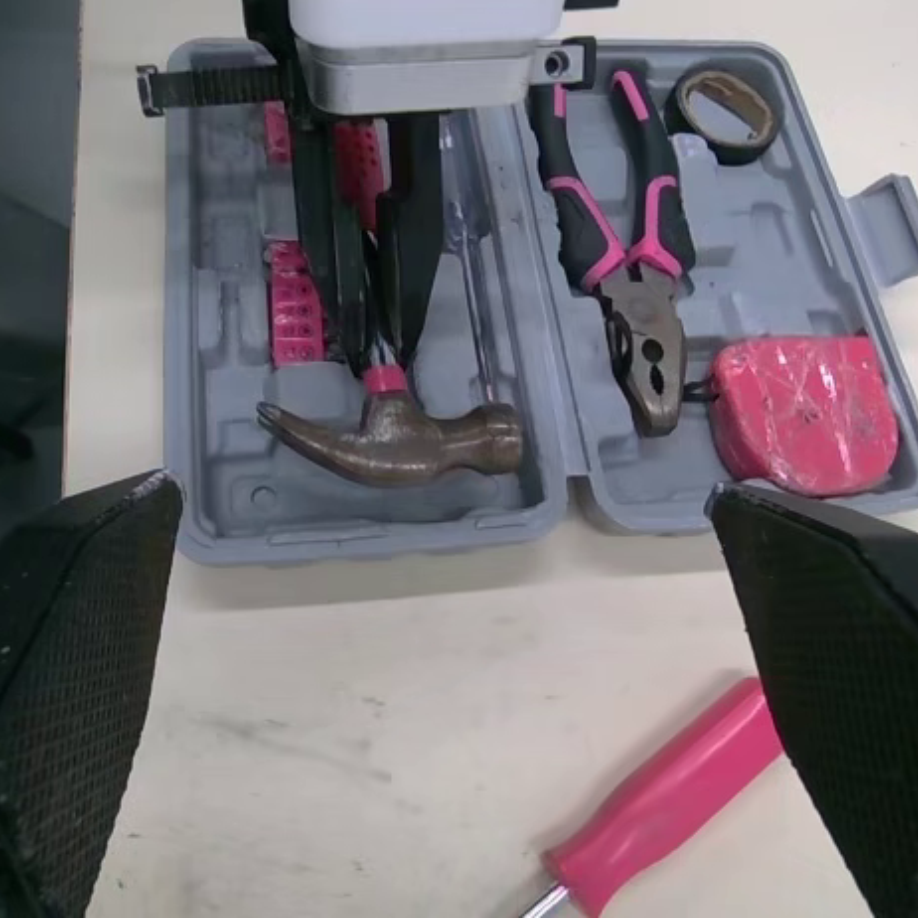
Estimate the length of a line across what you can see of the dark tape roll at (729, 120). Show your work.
True size ≈ 4.4 cm
Endpoints: (675, 85), (769, 145)
Size in pixels = √((769 − 675)² + (145 − 85)²) = 112 px
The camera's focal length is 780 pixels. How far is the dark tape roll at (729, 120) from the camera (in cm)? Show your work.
Distance from the camera = focal length × true size / size in pixels = 780 × 4.4 / 112 = 30.6 cm
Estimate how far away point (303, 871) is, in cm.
21.3
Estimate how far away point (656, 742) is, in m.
0.23
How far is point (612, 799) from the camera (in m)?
0.22
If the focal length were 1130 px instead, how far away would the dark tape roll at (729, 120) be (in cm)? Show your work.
Distance from the camera = focal length × true size / size in pixels = 1130 × 4.4 / 112 = 44.4 cm
